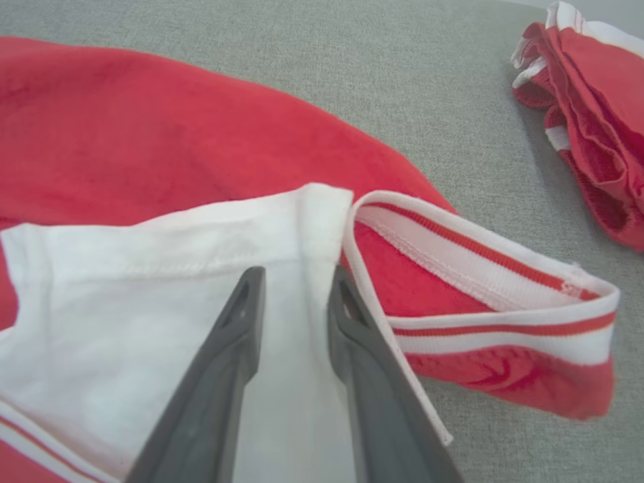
Question: nearer the camera? the surface at (506,419) or the surface at (464,19)
[A] the surface at (506,419)
[B] the surface at (464,19)
Answer: A

Question: Camera-to-surface at (504,14) range?
[A] 13 inches
[B] 7 inches
[C] 3 inches
Answer: A

Question: Which is further into the scene, the surface at (522,45) or the surface at (15,127)?
[A] the surface at (15,127)
[B] the surface at (522,45)
Answer: B

Question: How far are the surface at (419,44) and the surface at (193,245) from each other?
[A] 19 inches
[B] 9 inches
Answer: B

